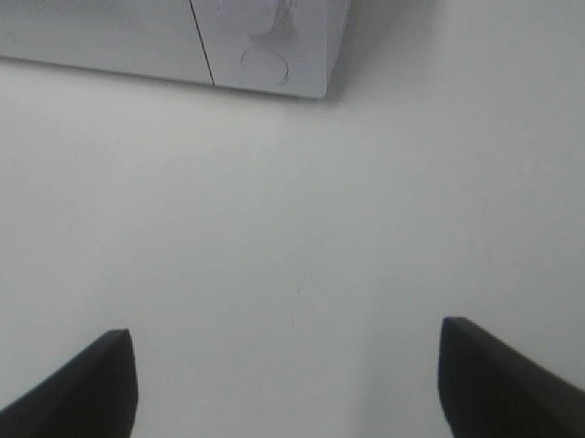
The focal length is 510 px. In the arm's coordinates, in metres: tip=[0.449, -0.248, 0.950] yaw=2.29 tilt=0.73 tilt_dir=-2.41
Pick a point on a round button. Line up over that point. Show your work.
Round button: pixel (266, 68)
Spot straight below the gripper: (275, 397)
Error right in the picture ≈ -0.008 m
Error up in the picture ≈ 0.233 m
Picture right, in the arm's axes = (cos(yaw), sin(yaw)) = (cos(2.29), sin(2.29)) = (-0.659, 0.752)
Picture up, in the arm's axes = (-sin(yaw), cos(yaw)) = (-0.752, -0.659)
Move = error right · picture right + error up · picture up = -0.008 · (-0.659, 0.752) + 0.233 · (-0.752, -0.659) = (-0.170, -0.160) m
Goal = tip + move = (0.449, -0.248) + (-0.170, -0.160) = (0.279, -0.408) m
Length of the move = √((-0.170)² + (-0.160)²) = 0.233 m
Lined up before the move (within 0.02 m)? 0.233 ≥ 0.02, so no
